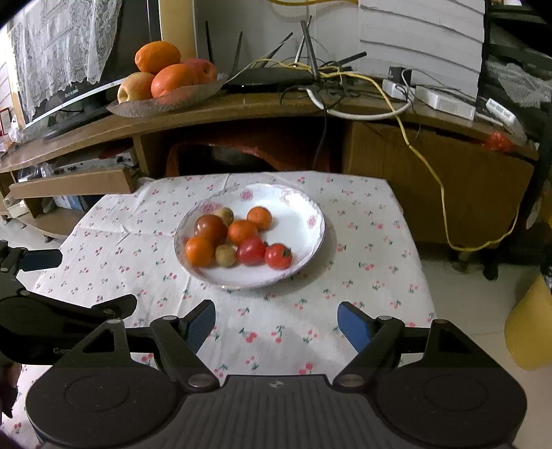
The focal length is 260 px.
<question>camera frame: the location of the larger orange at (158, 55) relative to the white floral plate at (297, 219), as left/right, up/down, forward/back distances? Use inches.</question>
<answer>left 9.7, up 12.4, forward 0.4</answer>
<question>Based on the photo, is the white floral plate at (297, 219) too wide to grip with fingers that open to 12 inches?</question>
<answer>No</answer>
